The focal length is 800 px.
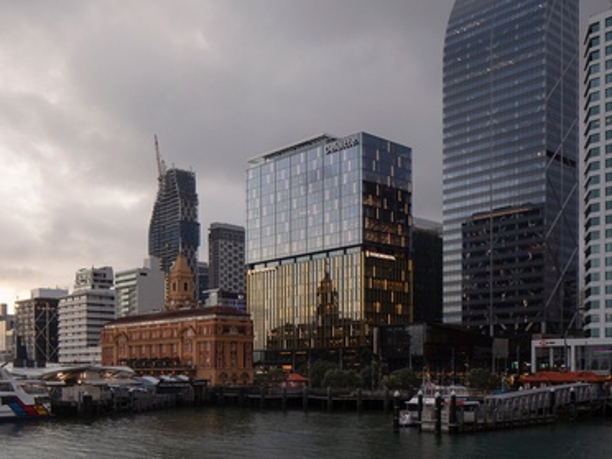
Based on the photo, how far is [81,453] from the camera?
77.9 m

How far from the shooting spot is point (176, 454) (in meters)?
76.8

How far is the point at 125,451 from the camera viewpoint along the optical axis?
260 ft

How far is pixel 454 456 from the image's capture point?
7667 centimetres
